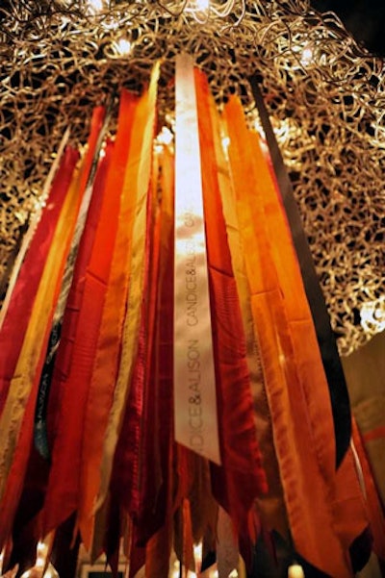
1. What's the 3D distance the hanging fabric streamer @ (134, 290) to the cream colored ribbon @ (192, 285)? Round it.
10cm
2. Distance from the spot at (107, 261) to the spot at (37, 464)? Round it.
32cm
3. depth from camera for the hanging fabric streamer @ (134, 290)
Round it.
85cm
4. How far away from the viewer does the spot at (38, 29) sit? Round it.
102cm
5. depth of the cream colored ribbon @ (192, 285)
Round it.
79cm
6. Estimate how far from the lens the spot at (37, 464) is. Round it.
75cm
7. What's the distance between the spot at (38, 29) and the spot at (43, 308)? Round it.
45cm
